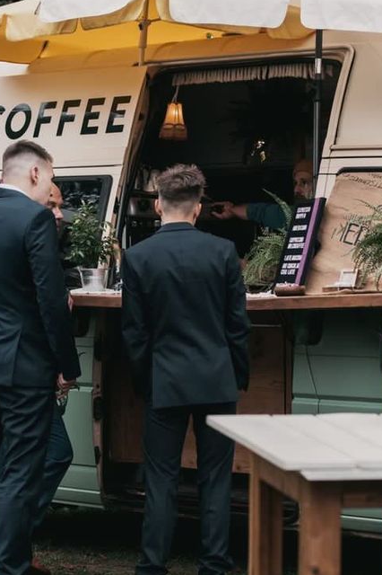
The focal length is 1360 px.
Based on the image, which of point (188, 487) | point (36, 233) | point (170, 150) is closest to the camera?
point (36, 233)

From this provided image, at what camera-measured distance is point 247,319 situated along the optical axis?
6092mm

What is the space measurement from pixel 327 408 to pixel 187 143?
3.64m

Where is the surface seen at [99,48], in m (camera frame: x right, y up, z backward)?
(-0.55, 1.44, -8.23)

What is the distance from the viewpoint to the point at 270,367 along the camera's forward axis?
6989 mm

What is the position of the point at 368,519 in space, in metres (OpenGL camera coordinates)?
(0.83, -1.08, -6.37)

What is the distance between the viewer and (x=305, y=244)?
21.7 ft

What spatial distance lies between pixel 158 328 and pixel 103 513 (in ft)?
11.0

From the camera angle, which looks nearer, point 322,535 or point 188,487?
point 322,535

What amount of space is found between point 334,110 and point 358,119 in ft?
0.49

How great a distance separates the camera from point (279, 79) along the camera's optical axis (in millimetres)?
9286

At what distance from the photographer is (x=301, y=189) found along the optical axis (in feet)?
26.5

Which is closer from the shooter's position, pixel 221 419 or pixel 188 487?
pixel 221 419

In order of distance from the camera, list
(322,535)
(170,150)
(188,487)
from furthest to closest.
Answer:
(170,150) > (188,487) > (322,535)

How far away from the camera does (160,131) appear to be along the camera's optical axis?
8373 mm

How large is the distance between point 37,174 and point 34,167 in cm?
3

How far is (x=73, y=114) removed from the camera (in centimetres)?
782

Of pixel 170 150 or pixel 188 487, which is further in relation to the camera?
pixel 170 150

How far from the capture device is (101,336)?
7.11 metres

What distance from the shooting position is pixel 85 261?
713 centimetres

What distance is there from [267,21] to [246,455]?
219cm

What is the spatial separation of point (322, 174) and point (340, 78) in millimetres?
519

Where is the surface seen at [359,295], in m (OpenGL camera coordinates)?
(0.74, -0.03, -6.04)
